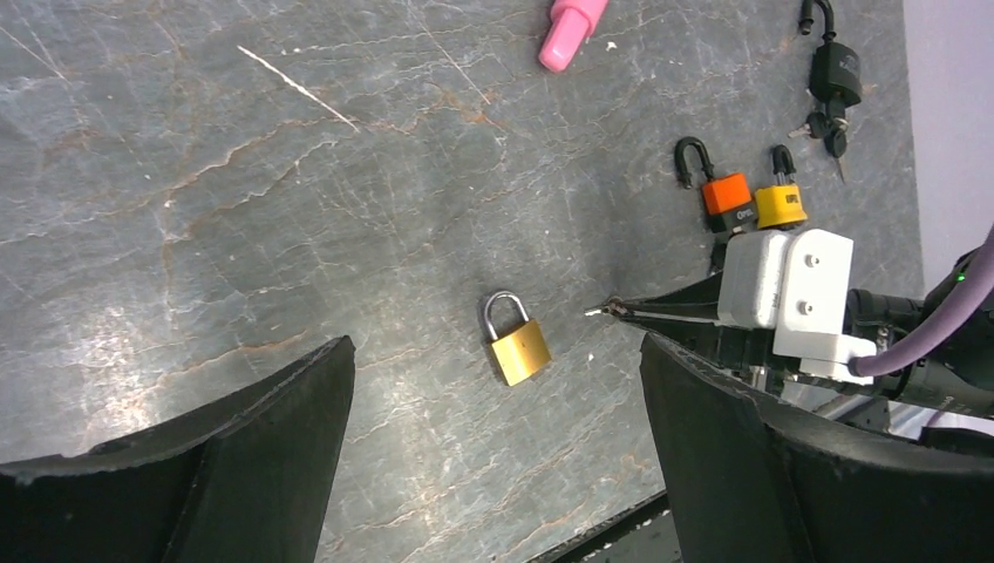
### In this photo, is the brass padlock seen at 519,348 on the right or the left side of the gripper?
Right

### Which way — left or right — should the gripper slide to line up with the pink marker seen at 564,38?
Right

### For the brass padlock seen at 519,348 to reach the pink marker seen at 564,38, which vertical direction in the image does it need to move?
Up

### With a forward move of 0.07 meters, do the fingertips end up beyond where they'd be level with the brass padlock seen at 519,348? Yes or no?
No

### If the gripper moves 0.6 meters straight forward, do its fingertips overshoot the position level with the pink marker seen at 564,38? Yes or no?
Yes

